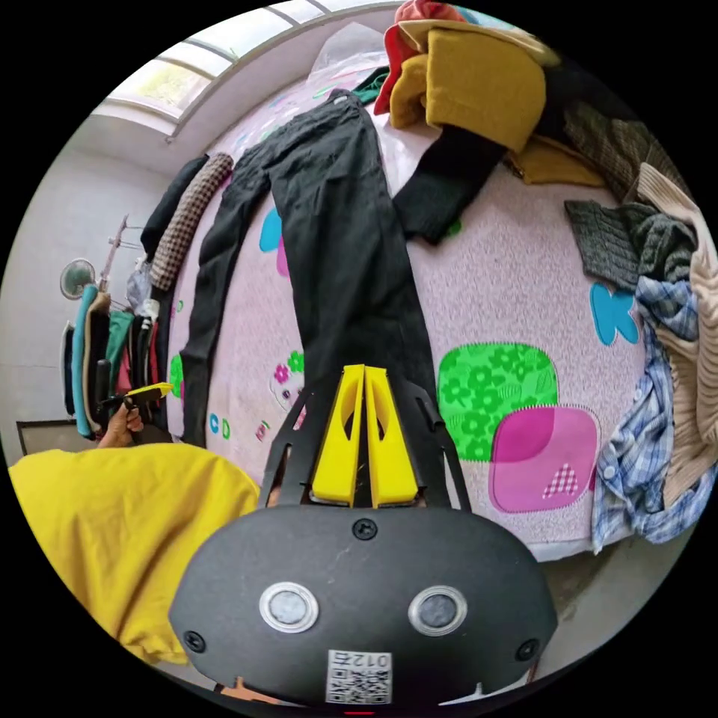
| depth to point (415, 265) (inches) | 10 |
| depth at point (280, 349) (inches) | 13 |
| point (292, 188)–point (280, 349) distance (inches) | 13 |
| d(point (531, 372), point (386, 203)) (inches) | 11 |
| proximity winner point (233, 452) vs point (531, 372) | point (531, 372) |
